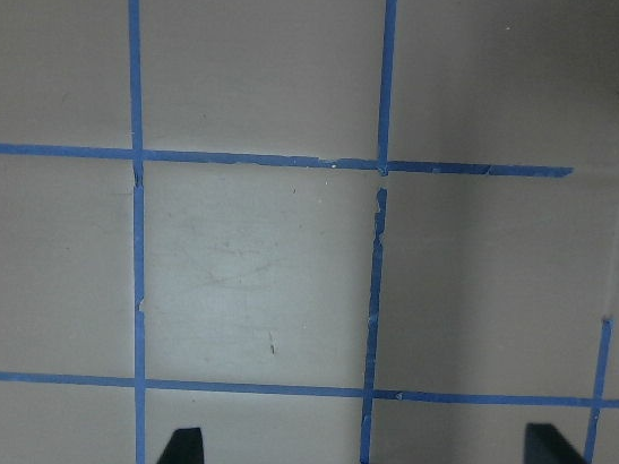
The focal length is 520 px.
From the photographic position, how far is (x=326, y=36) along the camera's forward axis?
497mm

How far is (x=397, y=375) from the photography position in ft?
1.781

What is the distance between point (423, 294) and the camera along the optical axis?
1.738 feet

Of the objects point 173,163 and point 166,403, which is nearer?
point 173,163

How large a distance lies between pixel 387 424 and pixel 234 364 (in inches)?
6.86

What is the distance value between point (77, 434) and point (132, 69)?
1.262 ft

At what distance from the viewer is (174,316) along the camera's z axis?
54.0cm

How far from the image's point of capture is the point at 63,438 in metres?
0.563

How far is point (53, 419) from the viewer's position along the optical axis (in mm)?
560

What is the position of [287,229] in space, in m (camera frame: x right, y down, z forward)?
(-0.021, -0.003, 0.524)

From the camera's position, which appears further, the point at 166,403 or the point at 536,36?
the point at 166,403

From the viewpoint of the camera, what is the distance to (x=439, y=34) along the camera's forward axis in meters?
0.494

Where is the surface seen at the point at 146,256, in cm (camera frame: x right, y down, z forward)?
(-16.4, 2.5, 53.2)

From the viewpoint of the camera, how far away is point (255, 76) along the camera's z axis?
1.654 ft

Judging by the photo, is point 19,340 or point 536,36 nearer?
point 536,36

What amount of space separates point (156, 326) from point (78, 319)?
8.1cm

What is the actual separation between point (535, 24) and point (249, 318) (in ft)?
1.295

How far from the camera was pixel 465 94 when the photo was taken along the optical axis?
0.501 m

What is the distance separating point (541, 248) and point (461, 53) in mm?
206

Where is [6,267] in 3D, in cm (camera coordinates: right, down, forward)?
(-30.8, 3.6, 53.8)

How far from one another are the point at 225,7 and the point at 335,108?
13.7 cm
